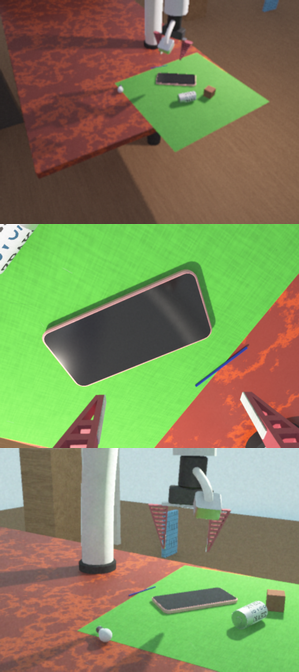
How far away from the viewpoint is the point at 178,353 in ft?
0.782

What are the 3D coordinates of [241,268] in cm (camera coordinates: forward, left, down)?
(20.0, -8.5, -6.2)

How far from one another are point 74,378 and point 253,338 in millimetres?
201

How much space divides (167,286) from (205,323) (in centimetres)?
5.6

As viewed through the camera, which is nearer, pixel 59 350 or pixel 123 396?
pixel 59 350

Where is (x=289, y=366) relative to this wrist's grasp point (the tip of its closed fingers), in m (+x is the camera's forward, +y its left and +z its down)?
(0.148, -0.159, 0.005)

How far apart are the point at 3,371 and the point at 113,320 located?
0.433 ft

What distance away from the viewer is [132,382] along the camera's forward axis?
25.1cm

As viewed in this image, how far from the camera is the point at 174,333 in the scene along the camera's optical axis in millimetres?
216

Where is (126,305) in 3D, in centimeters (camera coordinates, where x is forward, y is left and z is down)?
(19.7, 2.1, -2.8)

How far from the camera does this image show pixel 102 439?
294mm

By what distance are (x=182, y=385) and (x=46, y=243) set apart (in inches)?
7.97

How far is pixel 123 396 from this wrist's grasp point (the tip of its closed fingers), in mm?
153

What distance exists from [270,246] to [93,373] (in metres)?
0.209

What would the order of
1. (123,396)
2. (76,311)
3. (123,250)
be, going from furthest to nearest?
(123,396)
(76,311)
(123,250)

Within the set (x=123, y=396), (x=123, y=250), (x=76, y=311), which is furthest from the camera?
(x=123, y=396)

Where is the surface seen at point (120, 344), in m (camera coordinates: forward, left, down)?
(0.216, 0.029, 0.009)

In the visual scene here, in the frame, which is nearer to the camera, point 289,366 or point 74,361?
point 74,361

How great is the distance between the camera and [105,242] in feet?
0.582

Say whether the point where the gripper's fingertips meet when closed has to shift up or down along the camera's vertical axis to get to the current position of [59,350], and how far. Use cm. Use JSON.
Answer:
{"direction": "up", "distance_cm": 1.9}

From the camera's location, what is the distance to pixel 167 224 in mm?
176

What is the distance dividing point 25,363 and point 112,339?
0.096 m

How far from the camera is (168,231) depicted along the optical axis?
0.585 ft

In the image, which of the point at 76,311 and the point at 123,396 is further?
the point at 123,396

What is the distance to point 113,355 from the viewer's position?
0.221 metres

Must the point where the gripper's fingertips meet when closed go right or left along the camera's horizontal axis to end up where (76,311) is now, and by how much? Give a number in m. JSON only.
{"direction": "left", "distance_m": 0.082}

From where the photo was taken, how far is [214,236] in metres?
0.184
